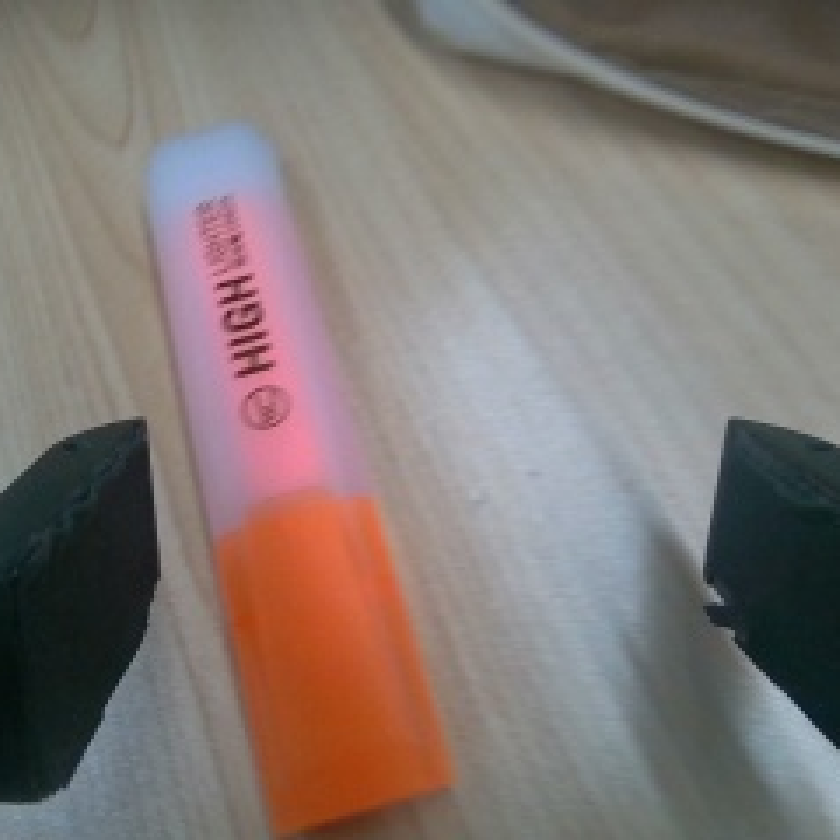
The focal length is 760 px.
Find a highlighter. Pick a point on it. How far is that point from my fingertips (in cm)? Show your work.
Where the fingertips would meet: pixel (426, 463), depth ≈ 11.2 cm
Highlighter: pixel (337, 701), depth ≈ 10.2 cm
Forward = object depth − fingertip depth = 10.2 − 11.2 = -1.0 cm
Right of the fingertips ≈ -1.3 cm
Down from the fingertips ≈ 3.2 cm
Distance = √(forward² + right² + down²) = √((-1.0)² + (-1.3)² + 3.2²) = 3.6 cm
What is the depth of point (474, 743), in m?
0.103
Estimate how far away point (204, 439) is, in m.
0.124
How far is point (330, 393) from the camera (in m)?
0.125
